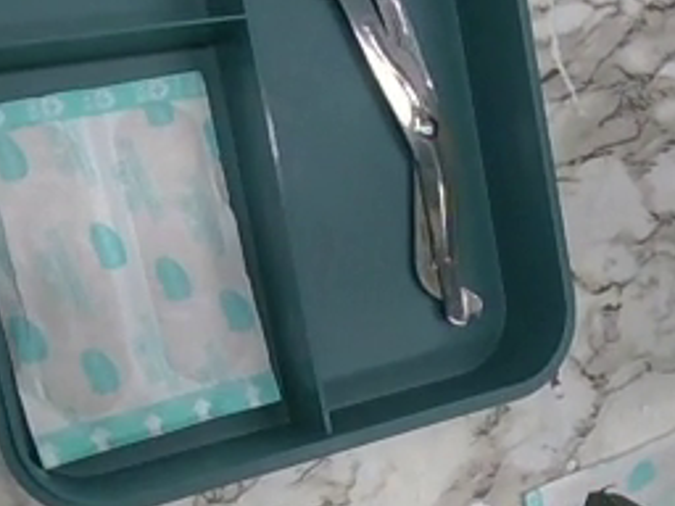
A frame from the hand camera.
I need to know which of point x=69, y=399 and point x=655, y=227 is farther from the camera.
Point x=655, y=227.
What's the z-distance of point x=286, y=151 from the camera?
28.3 cm.
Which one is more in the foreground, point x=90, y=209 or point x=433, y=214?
Point x=90, y=209.
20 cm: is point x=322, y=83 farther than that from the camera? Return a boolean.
True
